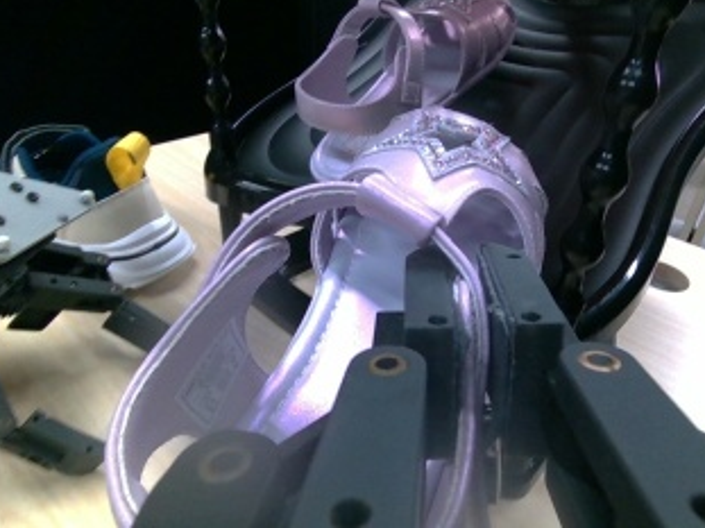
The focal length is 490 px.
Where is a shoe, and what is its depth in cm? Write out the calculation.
Pixel: (128, 230)
Edges: (54, 126), (162, 274)
Size in pixels = √((162 - 54)² + (274 - 126)²) = 183 px
True size ≈ 14.1 cm
Distance = focal length · true size / size in pixels = 490 · 14.1 / 183 = 37.8 cm
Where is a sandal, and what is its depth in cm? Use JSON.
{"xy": [449, 44], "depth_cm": 30.0}
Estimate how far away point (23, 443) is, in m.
0.22
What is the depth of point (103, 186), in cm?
33.5
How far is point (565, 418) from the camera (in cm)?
6.9
